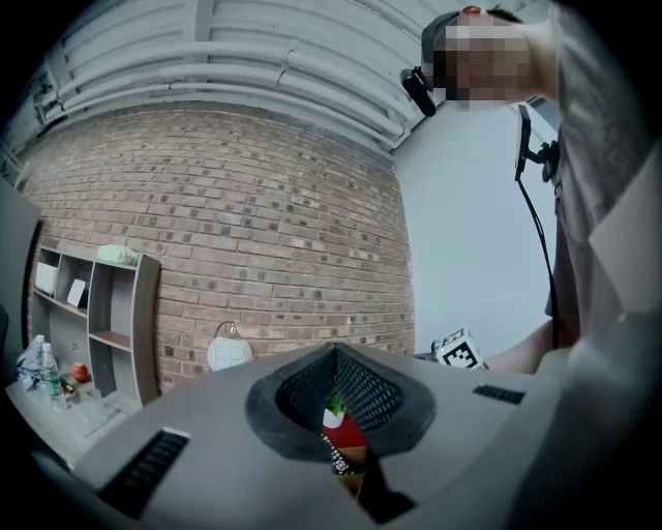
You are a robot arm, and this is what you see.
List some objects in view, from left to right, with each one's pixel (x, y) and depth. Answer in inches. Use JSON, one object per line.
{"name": "white round bag", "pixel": [232, 350], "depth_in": 14.1}
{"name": "black and white marker cube", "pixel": [458, 349], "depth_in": 8.2}

